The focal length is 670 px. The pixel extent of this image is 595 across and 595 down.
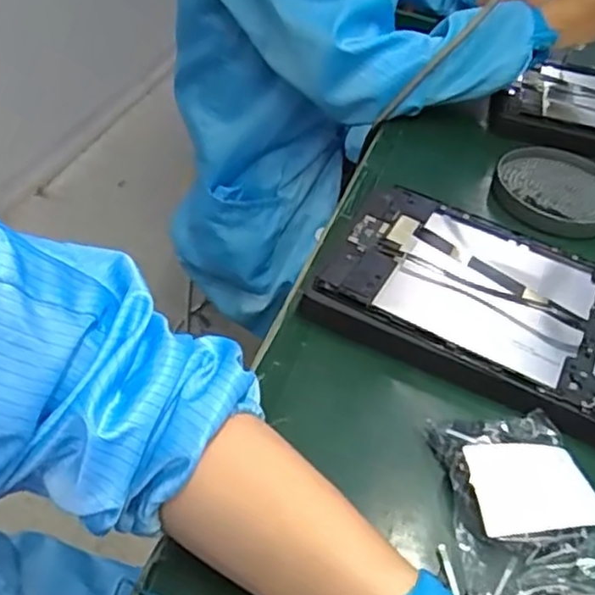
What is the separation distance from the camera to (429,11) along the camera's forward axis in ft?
2.94

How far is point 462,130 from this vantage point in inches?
29.21

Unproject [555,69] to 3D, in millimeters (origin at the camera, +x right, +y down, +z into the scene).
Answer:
(302, -266, 767)

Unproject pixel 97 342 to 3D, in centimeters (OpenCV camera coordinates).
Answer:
(-9.5, 2.1, 32.1)

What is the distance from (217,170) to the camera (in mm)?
839

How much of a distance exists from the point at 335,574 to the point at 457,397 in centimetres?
20.2

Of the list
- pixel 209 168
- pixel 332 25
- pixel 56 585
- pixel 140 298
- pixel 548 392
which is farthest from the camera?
pixel 209 168

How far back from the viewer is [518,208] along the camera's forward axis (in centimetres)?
60.1

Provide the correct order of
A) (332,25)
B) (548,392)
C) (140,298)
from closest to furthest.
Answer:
1. (140,298)
2. (548,392)
3. (332,25)

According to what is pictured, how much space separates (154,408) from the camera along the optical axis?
0.31 m

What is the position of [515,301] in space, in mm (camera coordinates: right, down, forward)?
(158, 2, 492)

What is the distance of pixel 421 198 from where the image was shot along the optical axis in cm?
56.5

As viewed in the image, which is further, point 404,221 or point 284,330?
point 404,221

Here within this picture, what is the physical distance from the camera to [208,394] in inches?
12.67

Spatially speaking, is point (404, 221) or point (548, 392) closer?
point (548, 392)

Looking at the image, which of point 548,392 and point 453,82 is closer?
point 548,392

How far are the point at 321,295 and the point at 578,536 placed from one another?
21.3 cm

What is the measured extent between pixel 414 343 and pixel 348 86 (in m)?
0.32

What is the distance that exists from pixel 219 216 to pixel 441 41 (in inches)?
13.44

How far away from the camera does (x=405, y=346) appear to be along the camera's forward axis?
0.47 metres

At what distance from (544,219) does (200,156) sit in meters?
0.44

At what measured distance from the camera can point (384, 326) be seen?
472mm

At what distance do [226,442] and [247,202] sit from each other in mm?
539
